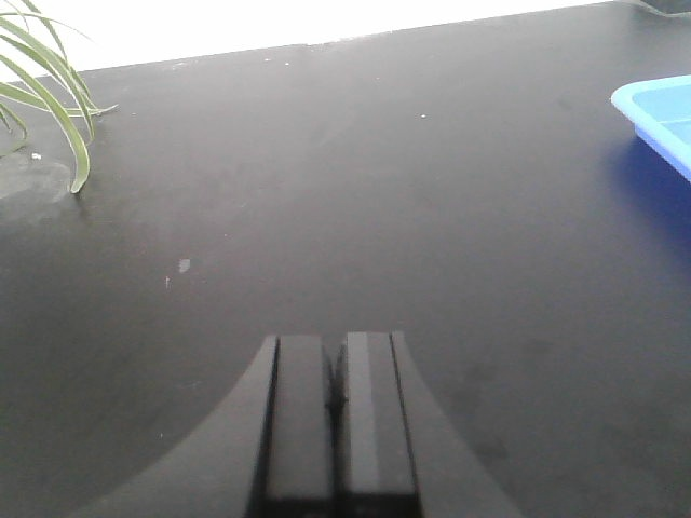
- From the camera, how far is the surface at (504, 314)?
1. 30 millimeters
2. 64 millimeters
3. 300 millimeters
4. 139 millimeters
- 3.
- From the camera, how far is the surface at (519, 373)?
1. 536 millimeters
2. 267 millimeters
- 2.
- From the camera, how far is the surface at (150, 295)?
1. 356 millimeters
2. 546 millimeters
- 1.
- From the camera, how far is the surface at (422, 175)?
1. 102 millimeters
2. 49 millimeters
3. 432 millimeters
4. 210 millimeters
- 3.
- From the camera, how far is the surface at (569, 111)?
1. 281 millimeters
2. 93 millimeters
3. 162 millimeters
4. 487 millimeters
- 4.
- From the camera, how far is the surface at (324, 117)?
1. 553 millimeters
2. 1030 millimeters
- 1.
